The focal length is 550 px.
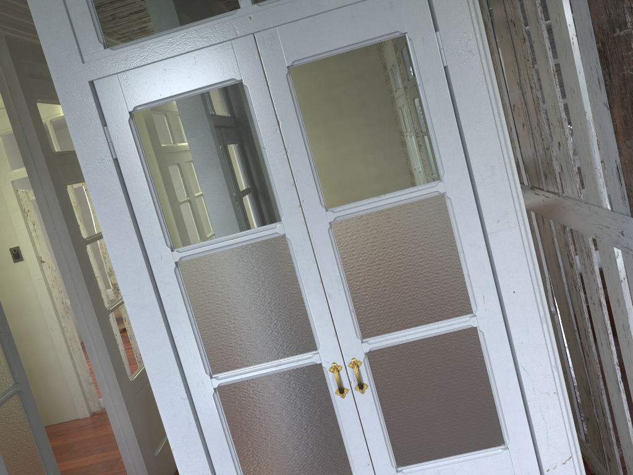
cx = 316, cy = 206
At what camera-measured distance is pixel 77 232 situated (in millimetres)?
3062

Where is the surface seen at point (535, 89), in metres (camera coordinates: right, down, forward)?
(0.81, -0.43, 2.03)

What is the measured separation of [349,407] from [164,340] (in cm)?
63

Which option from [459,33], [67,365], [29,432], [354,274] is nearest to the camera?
[459,33]

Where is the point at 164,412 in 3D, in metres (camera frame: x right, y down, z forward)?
(-0.50, 0.67, 1.78)

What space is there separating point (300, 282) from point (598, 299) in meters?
1.08

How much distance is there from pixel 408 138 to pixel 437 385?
787mm

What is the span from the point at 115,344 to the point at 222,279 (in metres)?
1.84

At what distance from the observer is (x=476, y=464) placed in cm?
175

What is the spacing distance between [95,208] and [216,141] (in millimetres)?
438

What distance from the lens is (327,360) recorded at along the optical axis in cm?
174

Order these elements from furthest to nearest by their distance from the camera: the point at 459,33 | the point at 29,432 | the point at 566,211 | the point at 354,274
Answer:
the point at 29,432, the point at 566,211, the point at 354,274, the point at 459,33

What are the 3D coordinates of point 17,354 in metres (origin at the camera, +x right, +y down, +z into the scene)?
(-1.28, 0.63, 2.34)

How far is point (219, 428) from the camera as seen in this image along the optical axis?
1.79m

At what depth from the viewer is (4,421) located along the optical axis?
7.17ft

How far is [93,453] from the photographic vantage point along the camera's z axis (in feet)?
13.6

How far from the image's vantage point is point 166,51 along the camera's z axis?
162 cm

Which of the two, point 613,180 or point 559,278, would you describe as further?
point 559,278

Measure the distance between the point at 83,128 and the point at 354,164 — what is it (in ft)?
2.73

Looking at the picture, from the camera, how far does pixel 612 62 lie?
1409 mm

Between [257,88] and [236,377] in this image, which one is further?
[236,377]

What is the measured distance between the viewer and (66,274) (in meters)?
3.00

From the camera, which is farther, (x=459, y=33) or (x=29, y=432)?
(x=29, y=432)
